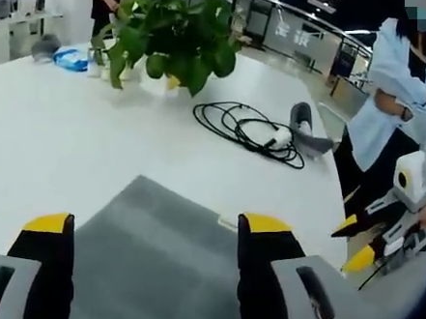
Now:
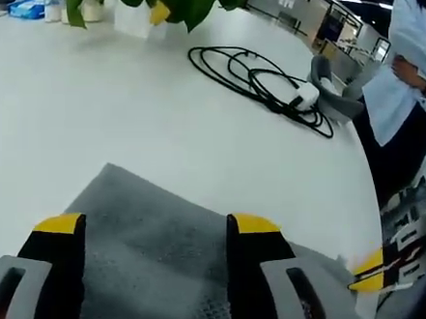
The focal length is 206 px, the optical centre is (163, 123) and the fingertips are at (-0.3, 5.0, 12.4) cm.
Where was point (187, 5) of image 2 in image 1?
[191, 78]
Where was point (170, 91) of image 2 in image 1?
[177, 137]
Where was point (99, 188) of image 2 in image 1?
[133, 190]
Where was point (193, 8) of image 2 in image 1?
[194, 80]
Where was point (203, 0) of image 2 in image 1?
[201, 75]
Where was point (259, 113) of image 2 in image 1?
[239, 153]
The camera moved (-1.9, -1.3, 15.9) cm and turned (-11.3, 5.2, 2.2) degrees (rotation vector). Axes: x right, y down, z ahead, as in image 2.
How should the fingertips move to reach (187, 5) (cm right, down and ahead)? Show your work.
In image 1: (191, 78)
Lens distortion: too large to triangulate
Depth ≈ 25.0 cm
Right of the camera ≈ 3.4 cm
Down from the camera ≈ -16.4 cm
From the fingertips = (right, down, depth) - fingertips = (3.4, -16.4, 25.0) - (-0.3, 5.0, 12.4) = (3.7, -21.4, 12.6) cm
Would the fingertips close on that exact spot? no
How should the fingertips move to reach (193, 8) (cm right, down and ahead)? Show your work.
In image 1: (194, 80)
Lens distortion: too large to triangulate
Depth ≈ 24.9 cm
Right of the camera ≈ 4.2 cm
Down from the camera ≈ -15.9 cm
From the fingertips = (right, down, depth) - fingertips = (4.2, -15.9, 24.9) - (-0.3, 5.0, 12.4) = (4.5, -20.9, 12.5) cm
Would the fingertips close on that exact spot? no
